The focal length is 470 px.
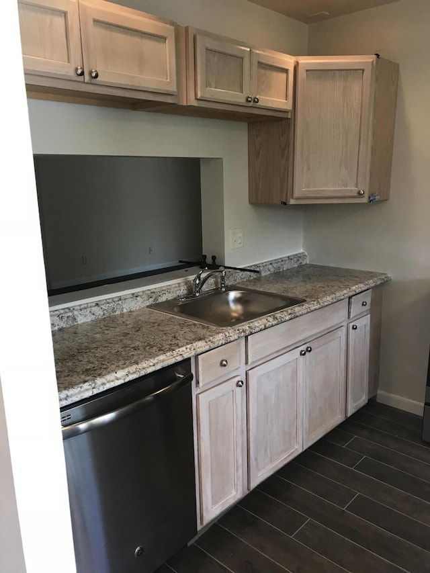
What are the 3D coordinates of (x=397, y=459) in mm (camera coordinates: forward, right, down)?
(2486, 975, 926)

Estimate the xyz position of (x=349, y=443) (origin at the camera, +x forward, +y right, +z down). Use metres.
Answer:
(2.65, 0.77, 0.90)

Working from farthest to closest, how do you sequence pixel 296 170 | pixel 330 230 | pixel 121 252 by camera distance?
pixel 121 252 → pixel 330 230 → pixel 296 170

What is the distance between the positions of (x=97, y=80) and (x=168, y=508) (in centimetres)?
157

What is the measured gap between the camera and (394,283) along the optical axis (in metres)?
2.92

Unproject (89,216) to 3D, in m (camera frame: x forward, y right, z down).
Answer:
(4.39, -1.19, -0.66)

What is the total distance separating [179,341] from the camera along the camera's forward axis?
174cm

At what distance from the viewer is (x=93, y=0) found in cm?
161

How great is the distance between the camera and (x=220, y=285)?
2.57 meters

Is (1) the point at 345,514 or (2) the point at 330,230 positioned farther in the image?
(2) the point at 330,230

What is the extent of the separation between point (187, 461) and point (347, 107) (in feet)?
6.48

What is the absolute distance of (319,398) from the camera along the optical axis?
2.47 m

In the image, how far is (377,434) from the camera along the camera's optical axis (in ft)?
8.98

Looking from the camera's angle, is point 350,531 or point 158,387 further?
point 350,531

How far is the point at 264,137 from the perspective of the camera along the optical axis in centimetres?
267

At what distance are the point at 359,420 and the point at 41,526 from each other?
223cm

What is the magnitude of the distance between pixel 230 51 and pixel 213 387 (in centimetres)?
147

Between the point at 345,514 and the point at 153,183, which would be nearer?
the point at 345,514

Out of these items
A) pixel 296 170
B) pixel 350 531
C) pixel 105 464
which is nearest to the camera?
pixel 105 464

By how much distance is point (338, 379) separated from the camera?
2.60m

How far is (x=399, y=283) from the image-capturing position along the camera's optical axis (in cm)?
290

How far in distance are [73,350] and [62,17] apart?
1.13 meters

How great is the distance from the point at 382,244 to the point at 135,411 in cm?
203
